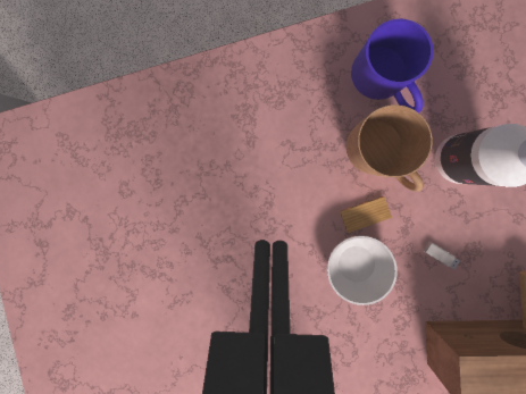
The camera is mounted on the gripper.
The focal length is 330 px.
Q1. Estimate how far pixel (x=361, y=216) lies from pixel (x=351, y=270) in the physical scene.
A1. 7.8 cm

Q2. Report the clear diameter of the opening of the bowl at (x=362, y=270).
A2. 8.4 cm

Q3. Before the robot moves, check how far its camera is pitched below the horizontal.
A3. 85°

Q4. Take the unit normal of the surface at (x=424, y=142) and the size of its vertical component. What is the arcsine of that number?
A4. 1°

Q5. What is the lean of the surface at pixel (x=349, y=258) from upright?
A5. 90°

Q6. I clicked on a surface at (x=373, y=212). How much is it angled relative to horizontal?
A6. 0°

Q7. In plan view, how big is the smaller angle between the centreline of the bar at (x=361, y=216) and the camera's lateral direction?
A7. 20°

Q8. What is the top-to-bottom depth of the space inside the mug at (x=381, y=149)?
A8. 8.3 cm

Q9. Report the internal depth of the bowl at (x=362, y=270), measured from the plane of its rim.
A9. 3.0 cm

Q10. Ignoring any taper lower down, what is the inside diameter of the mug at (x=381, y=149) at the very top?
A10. 8.0 cm

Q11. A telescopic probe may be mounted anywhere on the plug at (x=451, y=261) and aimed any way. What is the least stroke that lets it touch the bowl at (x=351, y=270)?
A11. 5.3 cm

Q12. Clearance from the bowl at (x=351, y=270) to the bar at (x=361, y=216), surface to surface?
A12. 1.0 cm

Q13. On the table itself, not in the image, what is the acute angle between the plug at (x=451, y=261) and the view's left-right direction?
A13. 32°

